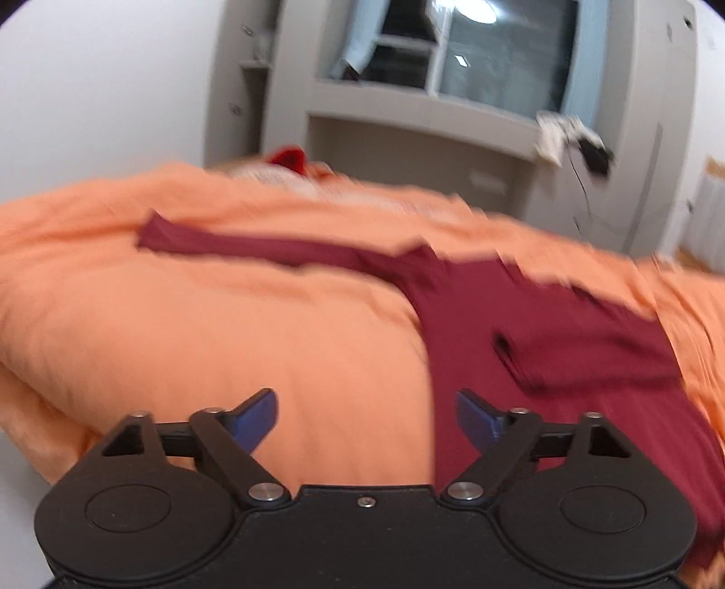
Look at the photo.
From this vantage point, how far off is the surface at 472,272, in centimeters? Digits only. 51.3
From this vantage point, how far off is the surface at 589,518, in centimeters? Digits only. 4.6
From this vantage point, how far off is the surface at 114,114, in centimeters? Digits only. 98.3
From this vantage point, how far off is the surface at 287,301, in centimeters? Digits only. 34.7
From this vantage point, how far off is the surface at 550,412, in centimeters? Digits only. 26.0
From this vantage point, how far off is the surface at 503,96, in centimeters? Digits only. 213.3
